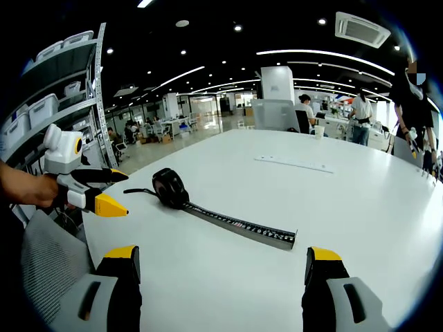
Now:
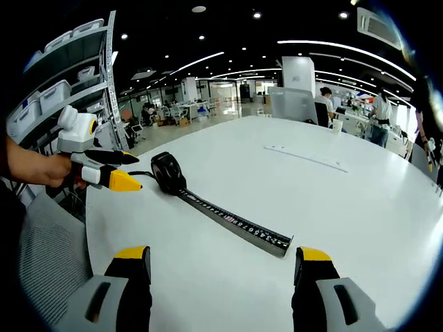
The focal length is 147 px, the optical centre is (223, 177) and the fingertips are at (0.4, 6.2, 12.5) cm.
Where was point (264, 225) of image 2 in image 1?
[270, 225]
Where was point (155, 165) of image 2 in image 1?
[158, 181]
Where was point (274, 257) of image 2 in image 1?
[282, 251]
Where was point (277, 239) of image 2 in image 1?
[283, 235]
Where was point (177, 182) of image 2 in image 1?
[181, 196]
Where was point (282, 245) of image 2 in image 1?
[289, 239]
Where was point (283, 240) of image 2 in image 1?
[289, 235]
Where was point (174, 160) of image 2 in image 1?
[176, 176]
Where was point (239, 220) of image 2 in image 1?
[246, 224]
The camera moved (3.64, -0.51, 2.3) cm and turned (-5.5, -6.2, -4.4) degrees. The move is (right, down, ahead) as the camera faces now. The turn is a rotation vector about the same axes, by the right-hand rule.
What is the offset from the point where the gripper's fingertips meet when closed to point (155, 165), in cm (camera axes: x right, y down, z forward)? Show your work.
In image 1: (158, 181)
Lens distortion: small
Without the rotation = (158, 181) rotated by (5.5, 6.2, 4.4) degrees = (176, 163)
Shift in x = 176 - 155 = 21 px
Pixels from centre = 176 - 223 = -47 px
Depth = (focal length × move right - pixels from centre × move ahead) / shift = (147 × 3.64 - (-47) × 2.3) / 21 = (535.08 - (-108.1)) / 21 = 643.18 / 21 = 30.6 cm
Right of the camera ≈ -15.3 cm
Down from the camera ≈ -2.6 cm
Offset = (right, down, depth) - fingertips = (-15.3, -2.6, 30.6) - (0.4, 6.2, 12.5) = (-15.7, -8.8, 18.1) cm
Between the fingers? no
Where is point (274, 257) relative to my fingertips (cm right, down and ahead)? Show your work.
In image 1: (282, 251)
Lens distortion: too large to triangulate
Estimated depth ≈ 16.9 cm
Right of the camera ≈ 7.0 cm
Down from the camera ≈ 10.9 cm
Offset = (right, down, depth) - fingertips = (7.0, 10.9, 16.9) - (0.4, 6.2, 12.5) = (6.6, 4.7, 4.4) cm
Between the fingers? no
